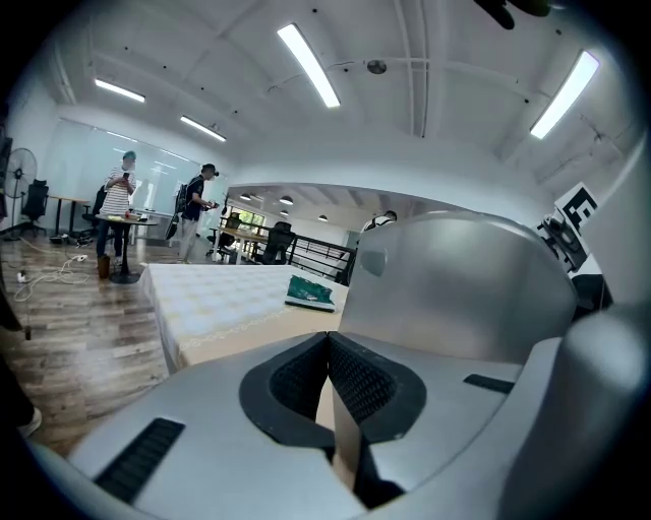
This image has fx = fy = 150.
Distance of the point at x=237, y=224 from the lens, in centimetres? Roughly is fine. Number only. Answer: 369
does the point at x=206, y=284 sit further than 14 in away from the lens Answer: Yes
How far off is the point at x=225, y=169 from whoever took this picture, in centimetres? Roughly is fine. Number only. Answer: 395
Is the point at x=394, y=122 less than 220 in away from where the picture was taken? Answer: Yes
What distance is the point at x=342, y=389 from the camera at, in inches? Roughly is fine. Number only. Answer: 3
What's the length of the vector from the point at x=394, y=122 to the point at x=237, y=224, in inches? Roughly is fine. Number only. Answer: 174
